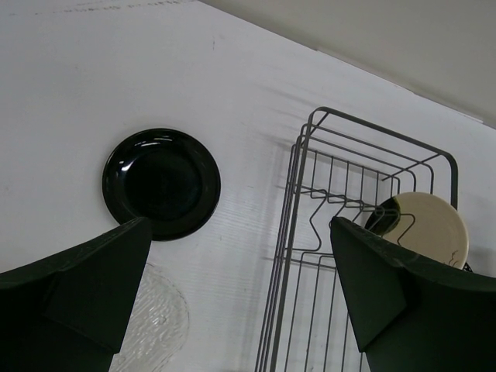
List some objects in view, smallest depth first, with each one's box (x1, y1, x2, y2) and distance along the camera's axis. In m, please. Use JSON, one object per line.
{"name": "black plate", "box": [102, 129, 221, 240], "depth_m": 0.408}
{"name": "beige plate", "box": [383, 192, 469, 269], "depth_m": 0.424}
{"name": "metal dish rack", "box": [255, 107, 458, 372], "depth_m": 0.515}

